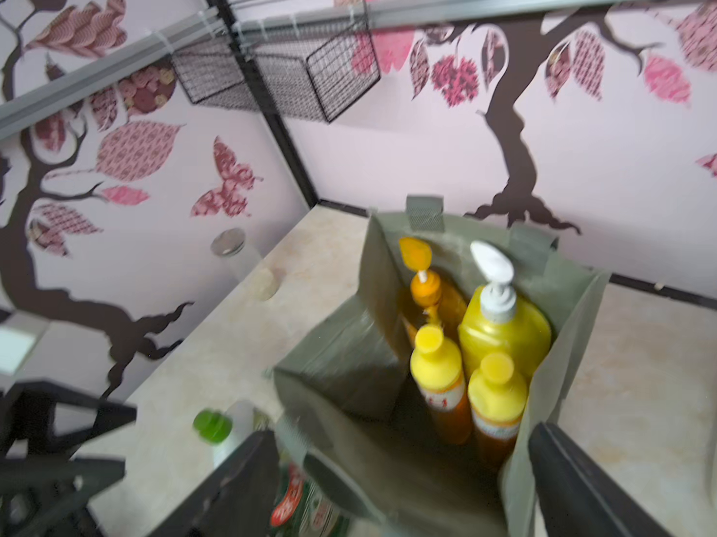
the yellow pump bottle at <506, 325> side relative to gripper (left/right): right
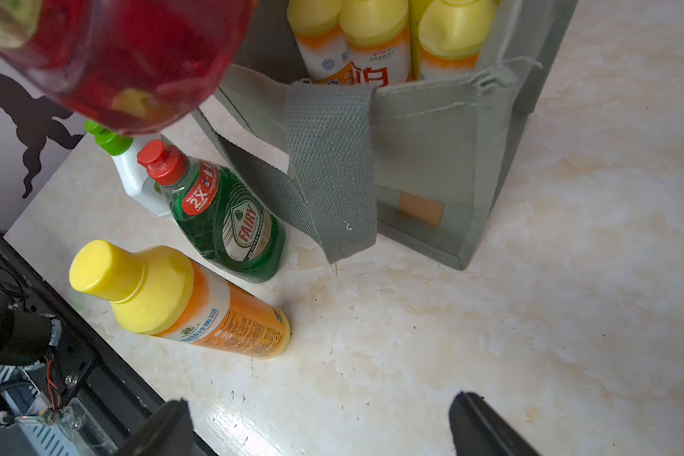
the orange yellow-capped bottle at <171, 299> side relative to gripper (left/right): left
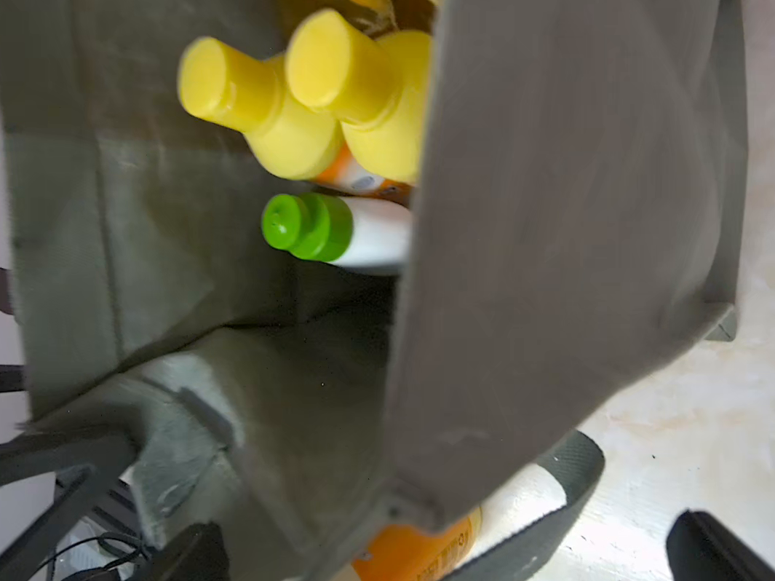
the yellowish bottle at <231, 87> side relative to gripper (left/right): left
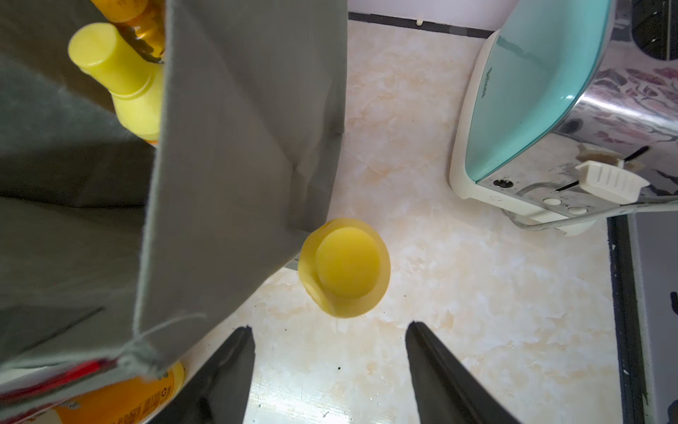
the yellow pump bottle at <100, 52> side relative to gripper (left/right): left
